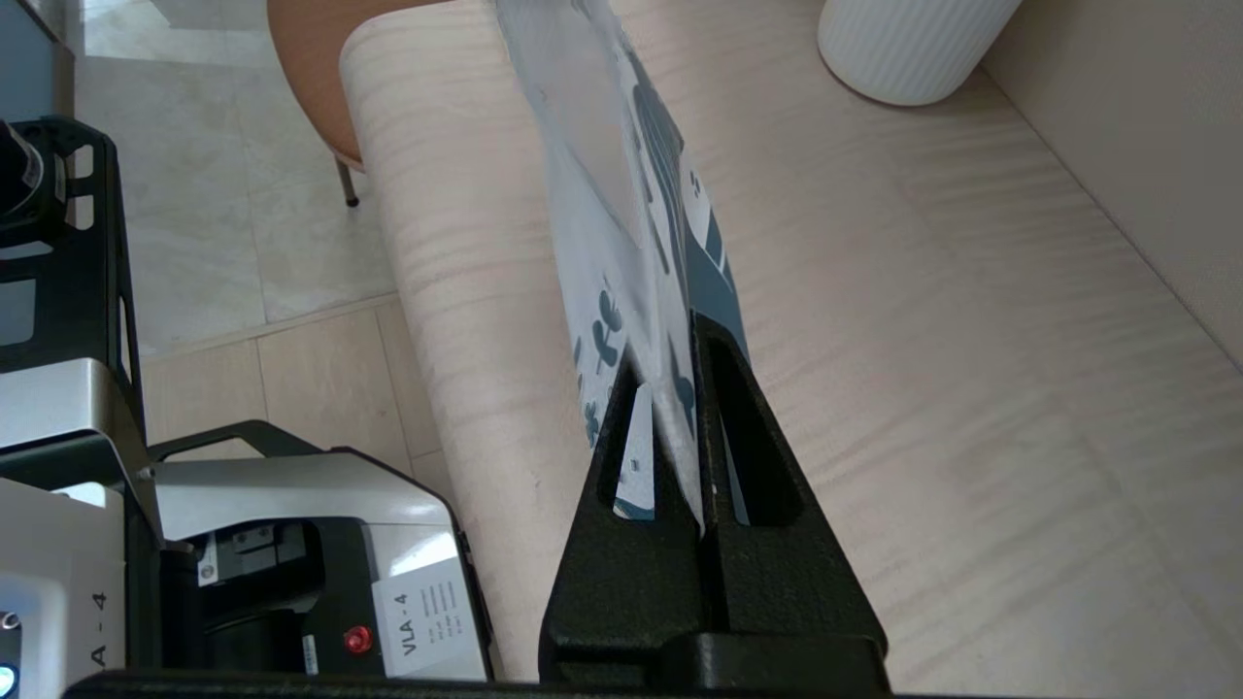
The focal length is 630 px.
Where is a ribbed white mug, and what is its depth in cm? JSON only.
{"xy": [904, 47], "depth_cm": 32.1}
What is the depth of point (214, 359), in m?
1.060
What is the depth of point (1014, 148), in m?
0.352
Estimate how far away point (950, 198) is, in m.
0.331
